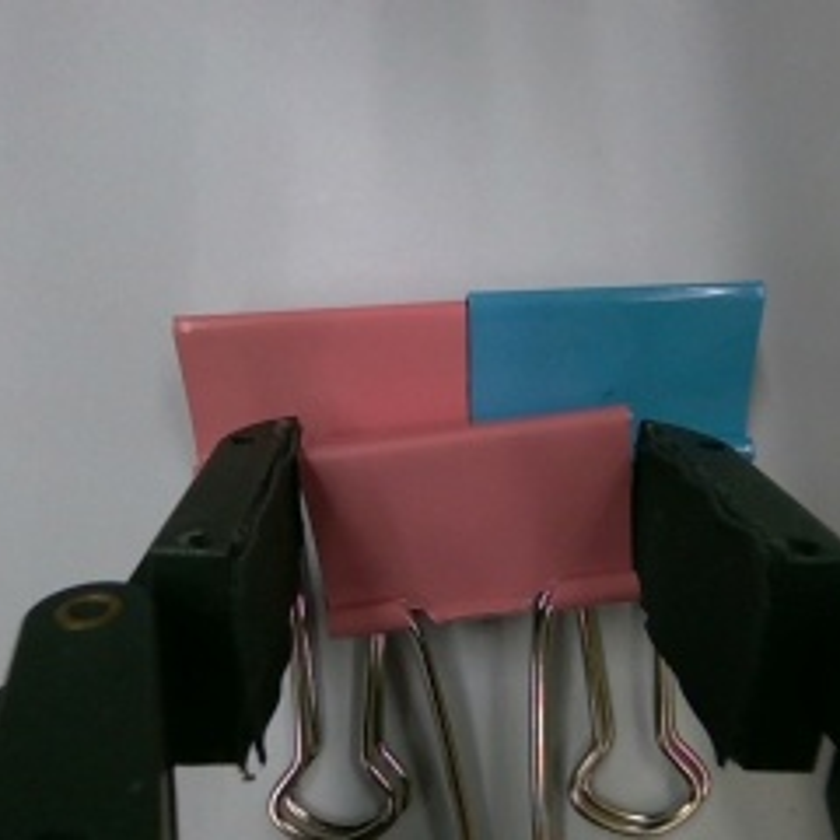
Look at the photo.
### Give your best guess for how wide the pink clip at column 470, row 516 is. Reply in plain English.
Edge to edge, the pink clip at column 470, row 516 spans 22 mm.

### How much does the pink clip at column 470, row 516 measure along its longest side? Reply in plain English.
The true length of the pink clip at column 470, row 516, not its pixel size, is 36 mm.

